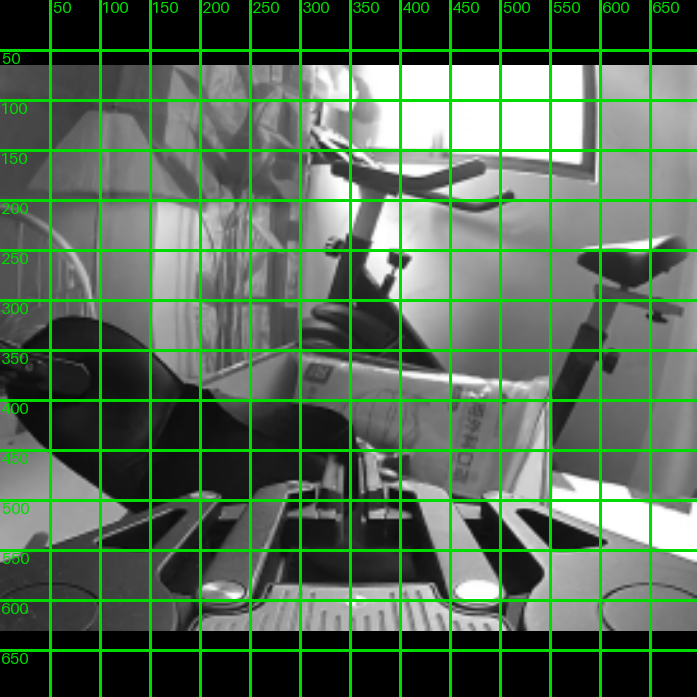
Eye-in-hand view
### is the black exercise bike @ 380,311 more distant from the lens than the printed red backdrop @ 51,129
yes

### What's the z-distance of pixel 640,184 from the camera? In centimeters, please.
The distance from the camera to pixel 640,184 is 89.3 centimetres.

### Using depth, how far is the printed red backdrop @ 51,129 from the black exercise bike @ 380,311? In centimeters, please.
The vector from the printed red backdrop @ 51,129 to the black exercise bike @ 380,311 has a length of 79.5 centimetres.

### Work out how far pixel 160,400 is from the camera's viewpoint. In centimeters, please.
The camera's distance to pixel 160,400 comes out to 25.3 centimetres.

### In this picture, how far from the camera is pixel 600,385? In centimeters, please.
From the lens, pixel 600,385 is about 104.5 centimetres away.

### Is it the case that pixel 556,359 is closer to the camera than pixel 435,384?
no

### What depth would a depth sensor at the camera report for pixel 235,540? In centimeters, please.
Pixel 235,540 sits 7.6 centimetres from the camera.

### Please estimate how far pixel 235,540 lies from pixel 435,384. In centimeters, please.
The distance separating pixel 235,540 and pixel 435,384 is roughly 37.7 centimetres.

